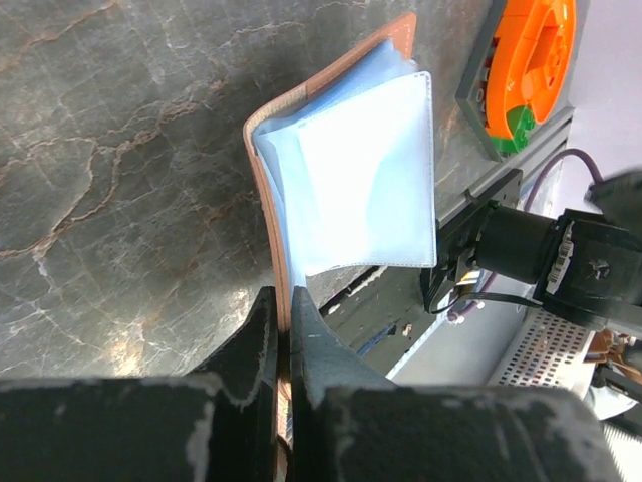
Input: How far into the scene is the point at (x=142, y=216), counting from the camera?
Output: 0.153 metres
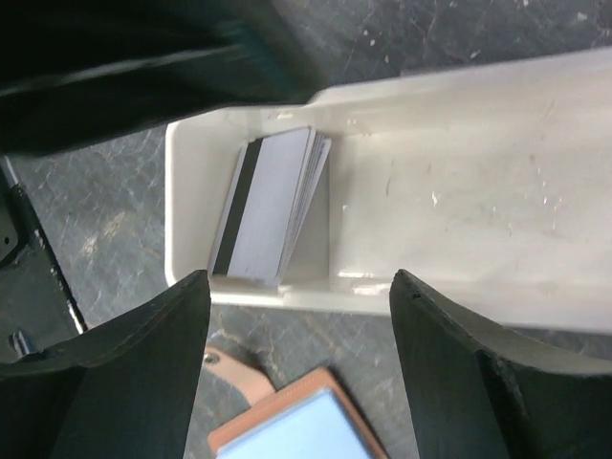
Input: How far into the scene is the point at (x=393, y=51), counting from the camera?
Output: 0.229 metres
